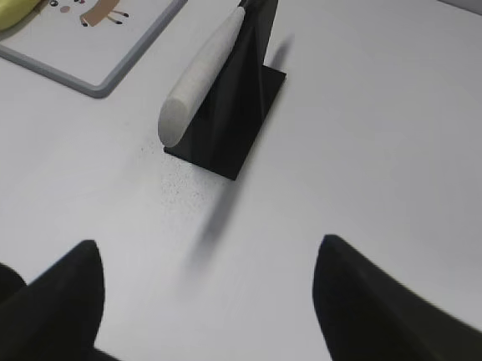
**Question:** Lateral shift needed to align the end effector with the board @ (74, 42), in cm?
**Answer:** 14.8 centimeters left.

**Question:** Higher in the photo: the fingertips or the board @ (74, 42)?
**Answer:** The board @ (74, 42).

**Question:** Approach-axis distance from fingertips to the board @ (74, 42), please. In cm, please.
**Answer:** ~39.6 centimeters.

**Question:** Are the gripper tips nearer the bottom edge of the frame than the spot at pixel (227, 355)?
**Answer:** No.

